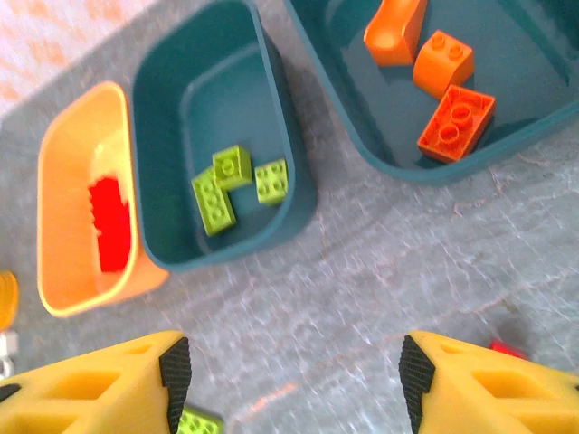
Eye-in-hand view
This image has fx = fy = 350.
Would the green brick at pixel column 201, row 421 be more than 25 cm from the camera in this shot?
yep
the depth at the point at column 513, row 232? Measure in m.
0.237 m or so.
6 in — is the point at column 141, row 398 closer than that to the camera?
yep
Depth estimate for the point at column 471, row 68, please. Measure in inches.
Its depth is about 10.2 in.
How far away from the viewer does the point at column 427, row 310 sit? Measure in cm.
It's roughly 25.4 cm from the lens.
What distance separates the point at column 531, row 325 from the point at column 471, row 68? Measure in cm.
~18.4 cm
